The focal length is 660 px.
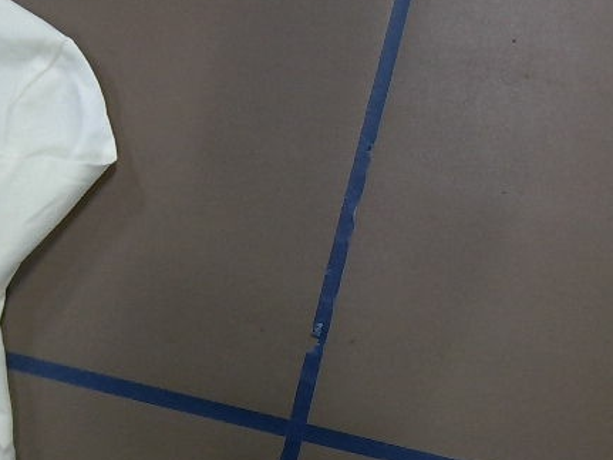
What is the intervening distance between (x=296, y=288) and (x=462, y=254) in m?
0.103

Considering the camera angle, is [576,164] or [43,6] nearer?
[576,164]

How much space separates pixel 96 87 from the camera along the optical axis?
0.423 metres

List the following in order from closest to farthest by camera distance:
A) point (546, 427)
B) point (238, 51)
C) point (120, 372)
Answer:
point (546, 427) → point (120, 372) → point (238, 51)

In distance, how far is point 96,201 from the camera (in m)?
0.418

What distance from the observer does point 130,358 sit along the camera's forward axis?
15.73 inches

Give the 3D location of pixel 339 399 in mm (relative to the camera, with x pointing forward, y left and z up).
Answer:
(385, -19, -100)

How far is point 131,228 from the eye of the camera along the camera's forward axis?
0.413 metres

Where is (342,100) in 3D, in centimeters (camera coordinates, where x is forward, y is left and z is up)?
(41.4, -2.3, 8.2)

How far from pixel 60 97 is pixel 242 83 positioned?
11.5cm

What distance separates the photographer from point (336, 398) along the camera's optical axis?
38.5 cm

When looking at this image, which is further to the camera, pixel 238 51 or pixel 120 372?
pixel 238 51

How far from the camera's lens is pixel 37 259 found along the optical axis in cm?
41.6

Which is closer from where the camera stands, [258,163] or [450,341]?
[450,341]

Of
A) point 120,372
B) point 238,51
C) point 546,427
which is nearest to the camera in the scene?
point 546,427

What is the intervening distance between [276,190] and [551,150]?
17.1 centimetres

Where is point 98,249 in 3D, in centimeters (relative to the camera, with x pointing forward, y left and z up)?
(41.3, 12.7, -1.2)

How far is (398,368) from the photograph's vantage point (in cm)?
38.5

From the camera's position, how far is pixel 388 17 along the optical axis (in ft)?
1.379

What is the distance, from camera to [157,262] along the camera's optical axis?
40.8 centimetres

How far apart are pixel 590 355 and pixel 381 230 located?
5.68 inches

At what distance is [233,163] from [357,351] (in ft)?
0.455

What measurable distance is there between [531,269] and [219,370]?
0.643 feet
